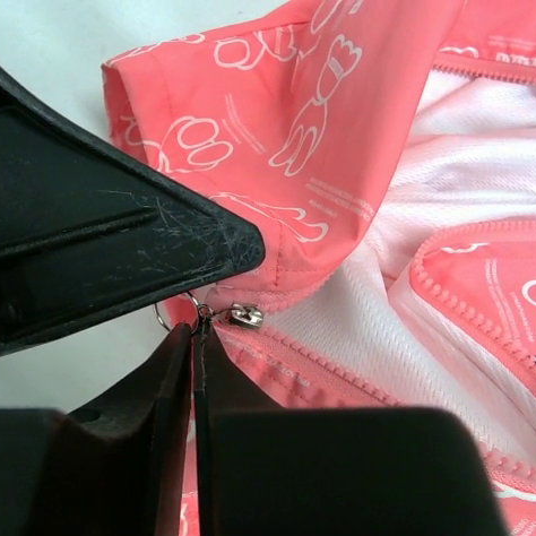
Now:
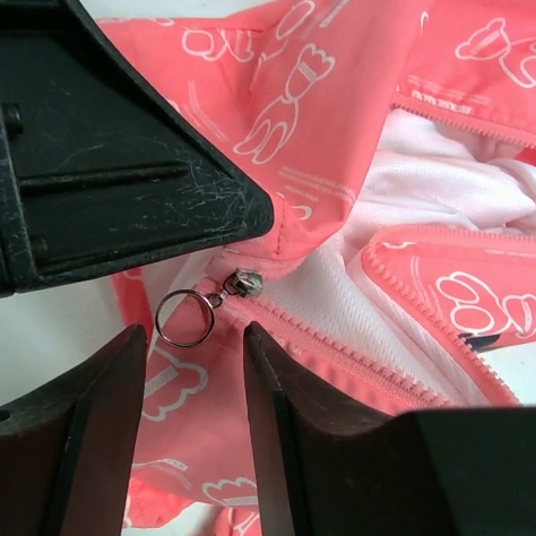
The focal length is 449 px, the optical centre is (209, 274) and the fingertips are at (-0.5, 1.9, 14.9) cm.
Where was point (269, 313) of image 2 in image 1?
[278, 343]
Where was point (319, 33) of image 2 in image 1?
[348, 21]
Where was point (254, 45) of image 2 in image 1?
[297, 40]
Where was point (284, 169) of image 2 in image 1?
[311, 180]
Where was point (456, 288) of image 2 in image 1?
out of view
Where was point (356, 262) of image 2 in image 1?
[404, 276]
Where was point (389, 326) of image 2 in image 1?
[434, 352]
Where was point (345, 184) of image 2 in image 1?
[361, 197]
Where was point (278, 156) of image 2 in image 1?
[307, 166]
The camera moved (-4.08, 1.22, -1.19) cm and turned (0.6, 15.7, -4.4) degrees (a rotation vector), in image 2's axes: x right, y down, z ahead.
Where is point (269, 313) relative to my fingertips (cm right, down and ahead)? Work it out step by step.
Match in image 1: (278, 343)
Lens distortion: small
Corrected for the turn = (278, 343) rotated by (-0.6, -15.7, 4.4) degrees = (149, 348)
Shift in x = 149 − 269 = -120 px
Pixels from centre = 149 − 209 = -60 px
Depth = (focal length × move right − pixels from centre × move ahead) ÷ shift = (449 × (-4.08) − (-60) × (-1.19)) ÷ (-120) = (-1831.92 − 71.4) ÷ (-120) = -1903.32 ÷ (-120) = 15.9 cm
Right of the camera = (x − centre x) × depth ÷ focal length = (269 − 209) × 15.9 ÷ 449 = 2.1 cm
Down from the camera = (y − centre y) × depth ÷ focal length = (313 − 274) × 15.9 ÷ 449 = 1.4 cm
From the fingertips = (right, down, depth) − fingertips = (2.1, 1.4, 15.9) − (-0.5, 1.9, 14.9) = (2.6, -0.5, 1.0) cm
Between the fingers? maybe
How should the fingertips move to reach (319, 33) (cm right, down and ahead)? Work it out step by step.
Match in image 1: (348, 21)
Lens distortion: small
Corrected for the turn = (348, 21) rotated by (-0.6, -15.7, 4.4) degrees = (238, 46)
Shift in x = 238 − 319 = -81 px
Pixels from centre = 238 − 209 = 29 px
Depth = (focal length × move right − pixels from centre × move ahead) ÷ shift = (449 × (-4.08) − 29 × (-1.19)) ÷ (-81) = (-1831.92 − (-34.51)) ÷ (-81) = -1797.41 ÷ (-81) = 22.2 cm
Right of the camera ≈ 5.5 cm
Down from the camera ≈ -12.1 cm
From the fingertips = (right, down, depth) − fingertips = (5.5, -12.1, 22.2) − (-0.5, 1.9, 14.9) = (6.0, -14.0, 7.3) cm
Between the fingers? no
